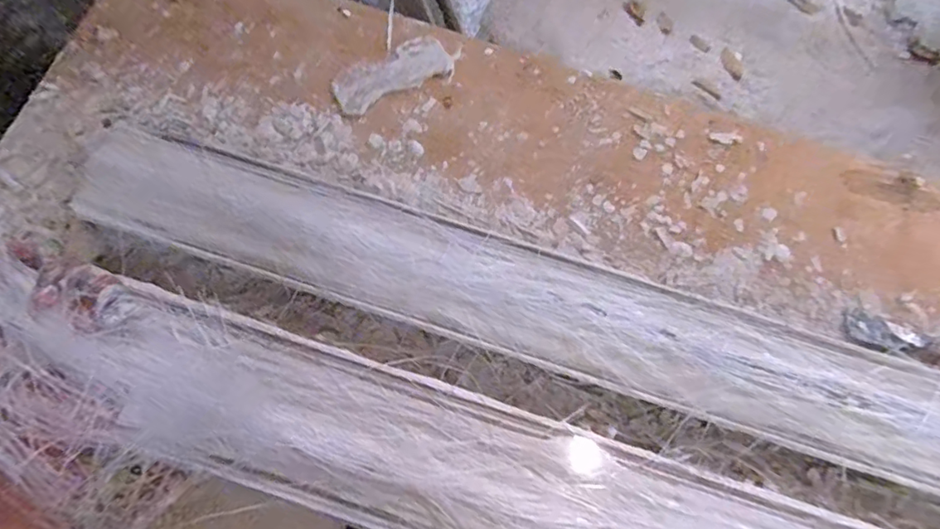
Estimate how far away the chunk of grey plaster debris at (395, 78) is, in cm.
72.3
